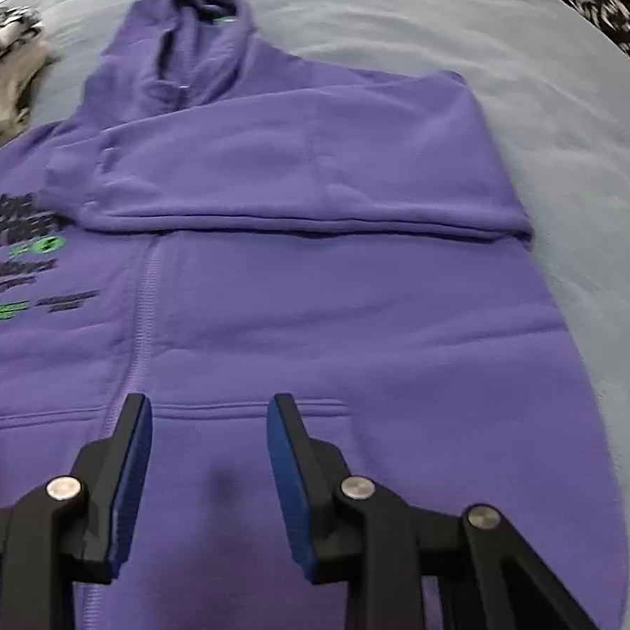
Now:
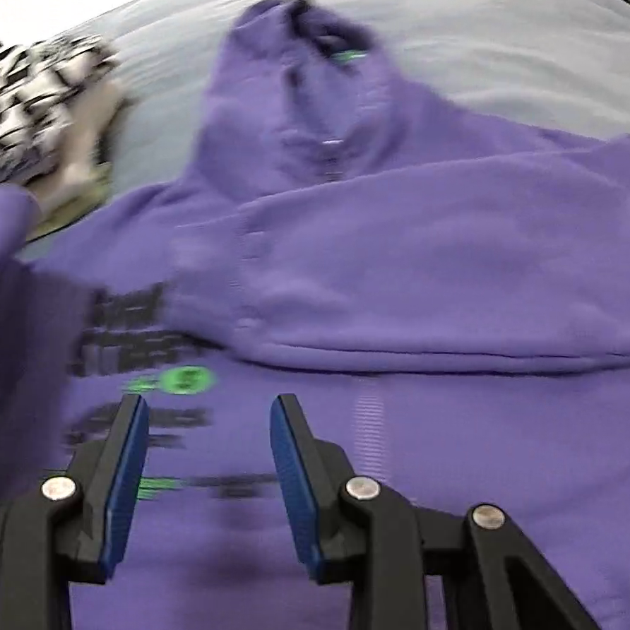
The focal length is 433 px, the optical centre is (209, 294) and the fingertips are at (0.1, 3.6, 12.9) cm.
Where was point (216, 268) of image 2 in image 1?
[78, 171]
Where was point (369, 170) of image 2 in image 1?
[200, 104]
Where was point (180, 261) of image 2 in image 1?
[50, 165]
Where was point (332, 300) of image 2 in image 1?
[146, 187]
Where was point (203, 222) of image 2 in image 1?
[75, 143]
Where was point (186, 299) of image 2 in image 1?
[50, 189]
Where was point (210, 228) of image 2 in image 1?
[78, 146]
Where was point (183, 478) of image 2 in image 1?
[32, 301]
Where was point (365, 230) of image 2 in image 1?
[179, 142]
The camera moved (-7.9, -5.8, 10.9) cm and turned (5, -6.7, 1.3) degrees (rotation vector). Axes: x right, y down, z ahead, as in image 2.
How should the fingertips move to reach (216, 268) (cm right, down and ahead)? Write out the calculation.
Same point in image 1: (78, 171)
Lens distortion: too large to triangulate
Depth ~ 26.4 cm
Right of the camera = (x - centre x) * depth / focal length = (216 - 209) * 26.4 / 433 = 0.4 cm
Down from the camera = (y - centre y) * depth / focal length = (268 - 294) * 26.4 / 433 = -1.6 cm
Offset = (right, down, depth) - fingertips = (0.4, -1.6, 26.4) - (0.1, 3.6, 12.9) = (0.3, -5.2, 13.5) cm
Between the fingers? no
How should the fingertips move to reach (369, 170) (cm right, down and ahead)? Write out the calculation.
Same point in image 1: (200, 104)
Lens distortion: too large to triangulate
Depth ~ 28.8 cm
Right of the camera ~ 11.5 cm
Down from the camera ~ -8.9 cm
Offset = (right, down, depth) - fingertips = (11.5, -8.9, 28.8) - (0.1, 3.6, 12.9) = (11.4, -12.5, 15.9) cm
Between the fingers? no
